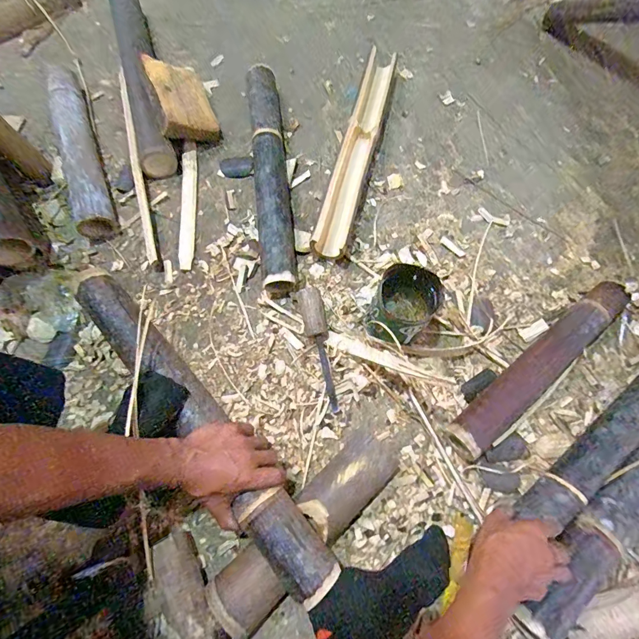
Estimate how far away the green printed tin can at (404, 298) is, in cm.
61.8
